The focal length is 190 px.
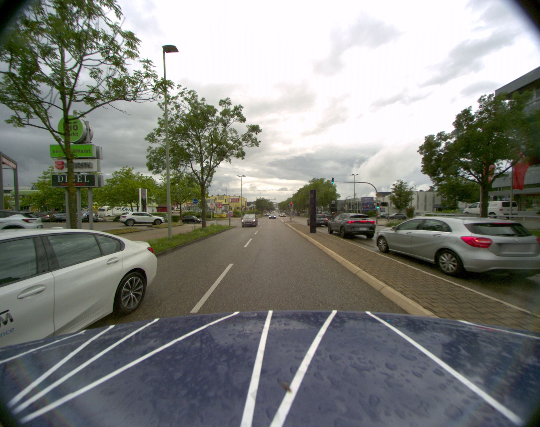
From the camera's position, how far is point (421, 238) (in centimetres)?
535

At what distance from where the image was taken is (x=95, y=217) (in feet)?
89.9

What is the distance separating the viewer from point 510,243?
3.94 metres

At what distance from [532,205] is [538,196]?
3.92m

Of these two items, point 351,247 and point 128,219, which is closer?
point 351,247

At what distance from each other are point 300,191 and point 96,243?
3083 inches

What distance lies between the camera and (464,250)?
4185 mm

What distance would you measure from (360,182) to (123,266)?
29.4 metres

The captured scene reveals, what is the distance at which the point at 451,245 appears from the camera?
176 inches

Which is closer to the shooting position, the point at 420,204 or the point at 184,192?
the point at 184,192

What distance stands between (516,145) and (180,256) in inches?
784

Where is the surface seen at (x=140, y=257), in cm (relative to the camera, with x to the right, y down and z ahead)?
(-245, 78, 356)

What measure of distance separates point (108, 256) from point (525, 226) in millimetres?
26381

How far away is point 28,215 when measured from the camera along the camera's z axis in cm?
1039

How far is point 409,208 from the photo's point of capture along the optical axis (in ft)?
186

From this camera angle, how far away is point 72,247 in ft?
8.38

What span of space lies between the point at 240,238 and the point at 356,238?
7.73m

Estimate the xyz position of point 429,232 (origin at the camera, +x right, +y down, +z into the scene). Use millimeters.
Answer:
(4633, 511, 5564)

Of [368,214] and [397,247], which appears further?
[368,214]

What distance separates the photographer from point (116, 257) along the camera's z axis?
3109mm

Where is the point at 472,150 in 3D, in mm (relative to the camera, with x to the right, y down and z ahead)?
(12441, -3988, 11710)

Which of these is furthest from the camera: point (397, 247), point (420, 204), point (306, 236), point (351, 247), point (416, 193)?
point (420, 204)

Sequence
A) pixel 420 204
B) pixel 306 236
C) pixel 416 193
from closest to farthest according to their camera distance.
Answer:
1. pixel 306 236
2. pixel 416 193
3. pixel 420 204
